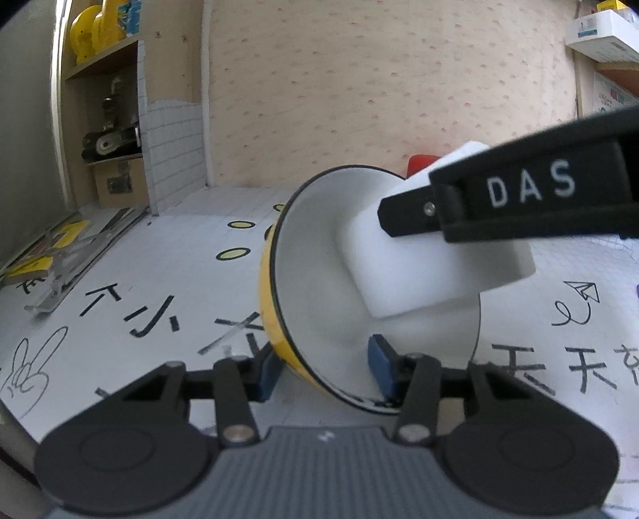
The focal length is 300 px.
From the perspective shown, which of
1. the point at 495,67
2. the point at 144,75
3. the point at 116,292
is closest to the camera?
the point at 116,292

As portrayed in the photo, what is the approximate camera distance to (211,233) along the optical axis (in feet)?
1.16

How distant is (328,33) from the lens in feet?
1.16

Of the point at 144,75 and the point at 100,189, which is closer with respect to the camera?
the point at 144,75

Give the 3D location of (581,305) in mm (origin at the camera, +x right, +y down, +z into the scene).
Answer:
(290, 31, 247)

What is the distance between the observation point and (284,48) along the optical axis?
14.85 inches

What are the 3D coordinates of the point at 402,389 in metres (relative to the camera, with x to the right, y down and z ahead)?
(0.029, 0.042, 0.105)

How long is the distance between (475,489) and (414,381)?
0.05m

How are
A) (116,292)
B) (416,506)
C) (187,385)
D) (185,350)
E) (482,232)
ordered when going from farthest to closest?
1. (116,292)
2. (185,350)
3. (187,385)
4. (482,232)
5. (416,506)

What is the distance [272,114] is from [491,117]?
372mm

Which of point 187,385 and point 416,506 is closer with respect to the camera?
point 416,506

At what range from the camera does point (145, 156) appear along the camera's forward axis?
14.12 inches

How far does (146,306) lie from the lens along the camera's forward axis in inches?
9.06

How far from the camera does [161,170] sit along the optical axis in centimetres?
39.4

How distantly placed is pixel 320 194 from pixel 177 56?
449 millimetres

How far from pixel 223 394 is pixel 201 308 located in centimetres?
16.9

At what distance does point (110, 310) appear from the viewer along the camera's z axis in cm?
21.9

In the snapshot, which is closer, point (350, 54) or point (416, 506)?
point (416, 506)

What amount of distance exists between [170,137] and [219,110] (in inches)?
4.44

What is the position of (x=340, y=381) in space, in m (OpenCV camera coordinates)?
(0.006, 0.049, 0.136)

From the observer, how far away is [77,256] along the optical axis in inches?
11.11

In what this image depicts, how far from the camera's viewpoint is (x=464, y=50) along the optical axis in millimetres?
330

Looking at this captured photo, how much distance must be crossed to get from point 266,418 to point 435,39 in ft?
1.74
